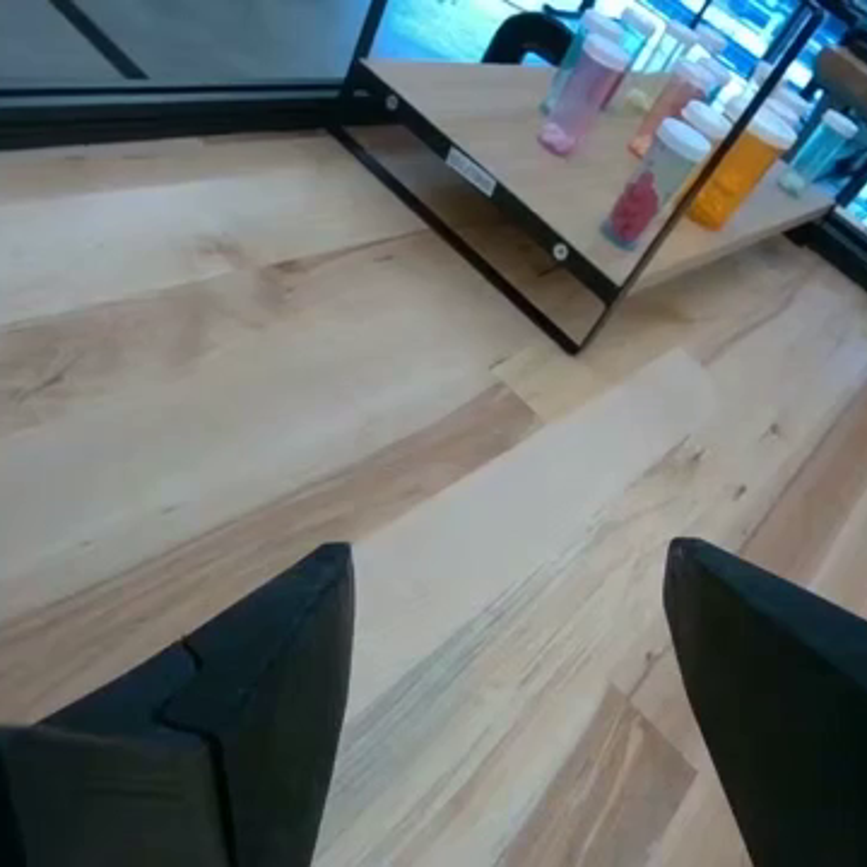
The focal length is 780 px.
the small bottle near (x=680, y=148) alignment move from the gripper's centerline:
10.3 cm to the right, 6.1 cm up
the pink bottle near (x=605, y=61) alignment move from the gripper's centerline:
7.8 cm to the right, 10.6 cm up
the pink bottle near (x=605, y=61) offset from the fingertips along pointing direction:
36.5 cm
